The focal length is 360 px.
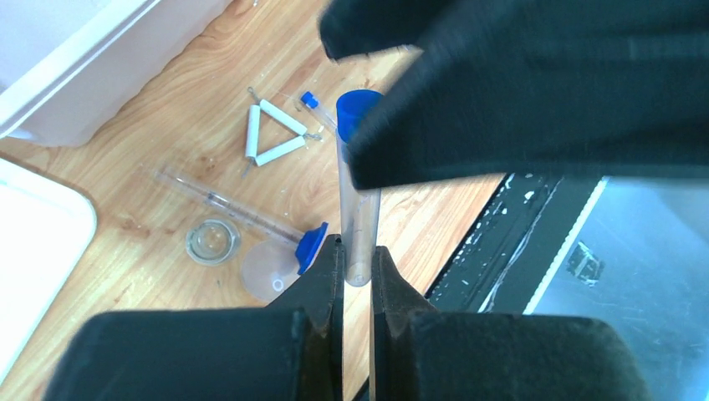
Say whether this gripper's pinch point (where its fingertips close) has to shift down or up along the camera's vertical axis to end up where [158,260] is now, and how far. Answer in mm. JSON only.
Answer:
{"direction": "down", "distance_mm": 35}

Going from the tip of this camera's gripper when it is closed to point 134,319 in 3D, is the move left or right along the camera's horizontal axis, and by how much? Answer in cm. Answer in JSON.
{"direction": "left", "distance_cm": 2.1}

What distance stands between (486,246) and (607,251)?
0.642 ft

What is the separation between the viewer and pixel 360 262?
129 millimetres

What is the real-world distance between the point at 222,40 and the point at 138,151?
0.466 ft

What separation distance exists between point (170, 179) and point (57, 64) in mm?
156

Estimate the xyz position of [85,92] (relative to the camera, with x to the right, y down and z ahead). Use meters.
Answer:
(-0.195, -0.079, 0.252)

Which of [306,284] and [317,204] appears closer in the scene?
[306,284]

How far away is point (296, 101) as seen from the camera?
1.282 feet

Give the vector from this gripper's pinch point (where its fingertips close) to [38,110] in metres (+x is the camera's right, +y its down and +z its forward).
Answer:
(-0.201, -0.077, 0.073)

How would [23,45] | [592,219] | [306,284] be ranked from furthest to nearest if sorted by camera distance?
[592,219]
[23,45]
[306,284]

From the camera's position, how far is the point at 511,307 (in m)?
0.447

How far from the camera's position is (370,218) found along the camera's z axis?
4.38 inches

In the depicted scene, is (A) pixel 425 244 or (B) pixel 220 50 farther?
(A) pixel 425 244

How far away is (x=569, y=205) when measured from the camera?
48.4 centimetres

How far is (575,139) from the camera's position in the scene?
2.43 inches

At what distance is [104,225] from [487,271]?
1.358ft

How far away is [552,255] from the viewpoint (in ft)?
1.541

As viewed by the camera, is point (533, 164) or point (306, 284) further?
point (306, 284)

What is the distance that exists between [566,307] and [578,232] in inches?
4.01

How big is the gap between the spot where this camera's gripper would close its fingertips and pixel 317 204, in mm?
246

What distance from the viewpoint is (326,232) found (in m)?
0.392

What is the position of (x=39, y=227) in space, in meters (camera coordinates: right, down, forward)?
(-0.282, 0.021, 0.313)

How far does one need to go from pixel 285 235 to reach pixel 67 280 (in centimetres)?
19.7

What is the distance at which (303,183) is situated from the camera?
38.7 cm

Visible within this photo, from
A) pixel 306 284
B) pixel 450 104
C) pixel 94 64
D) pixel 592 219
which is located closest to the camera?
pixel 450 104

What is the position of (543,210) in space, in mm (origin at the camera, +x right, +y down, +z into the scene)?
(241, 9, 472)
